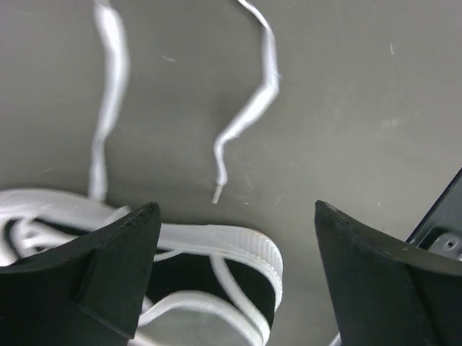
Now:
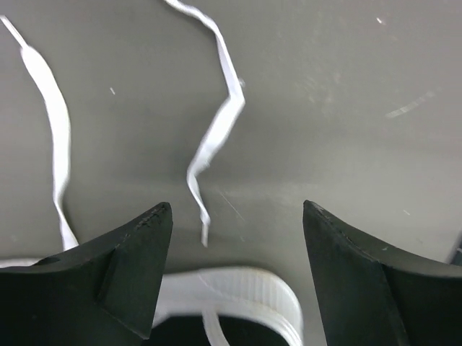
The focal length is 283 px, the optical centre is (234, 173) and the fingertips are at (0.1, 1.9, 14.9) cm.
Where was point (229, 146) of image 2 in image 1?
[256, 124]
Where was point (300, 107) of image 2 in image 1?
[318, 104]
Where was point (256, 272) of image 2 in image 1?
[254, 232]
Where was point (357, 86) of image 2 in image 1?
[364, 96]
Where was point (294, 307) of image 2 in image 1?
[279, 261]
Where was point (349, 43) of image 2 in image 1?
[365, 62]
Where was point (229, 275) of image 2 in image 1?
[233, 231]
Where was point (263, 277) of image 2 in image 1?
[259, 236]
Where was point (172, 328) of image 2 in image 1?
[185, 262]
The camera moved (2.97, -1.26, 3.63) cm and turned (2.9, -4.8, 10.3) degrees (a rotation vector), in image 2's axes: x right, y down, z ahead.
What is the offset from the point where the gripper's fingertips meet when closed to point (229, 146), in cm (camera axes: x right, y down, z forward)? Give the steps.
In image 1: (256, 124)
Lens distortion: small
Corrected for the turn = (256, 124) rotated by (-2.9, 4.8, -10.3) degrees = (272, 133)
Shift in x = 272 − 229 = 43 px
Pixels from centre = 272 − 234 = 38 px
Depth = (focal length × move right − pixels from centre × move ahead) ÷ shift = (283 × 2.97 − 38 × 3.63) ÷ 43 = (840.51 − 137.94) ÷ 43 = 702.57 ÷ 43 = 16.3 cm
Right of the camera = (x − centre x) × depth ÷ focal length = (229 − 234) × 16.3 ÷ 283 = -0.3 cm
Down from the camera = (y − centre y) × depth ÷ focal length = (146 − 173) × 16.3 ÷ 283 = -1.6 cm
Offset = (right, down, depth) − fingertips = (-0.3, -1.6, 16.3) − (0.1, 1.9, 14.9) = (-0.4, -3.5, 1.4) cm
Is that point where the fingertips would close? no
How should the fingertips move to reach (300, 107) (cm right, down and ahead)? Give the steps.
In image 1: (318, 104)
Lens distortion: small
Corrected for the turn = (318, 104) rotated by (-2.9, 4.8, -10.3) degrees = (330, 101)
Shift in x = 330 − 300 = 30 px
Pixels from centre = 330 − 234 = 96 px
Depth = (focal length × move right − pixels from centre × move ahead) ÷ shift = (283 × 2.97 − 96 × 3.63) ÷ 30 = (840.51 − 348.48) ÷ 30 = 492.03 ÷ 30 = 16.4 cm
Right of the camera = (x − centre x) × depth ÷ focal length = (300 − 234) × 16.4 ÷ 283 = 3.8 cm
Down from the camera = (y − centre y) × depth ÷ focal length = (107 − 173) × 16.4 ÷ 283 = -3.8 cm
Offset = (right, down, depth) − fingertips = (3.8, -3.8, 16.4) − (0.1, 1.9, 14.9) = (3.7, -5.7, 1.5) cm
Is that point where the fingertips would close? no
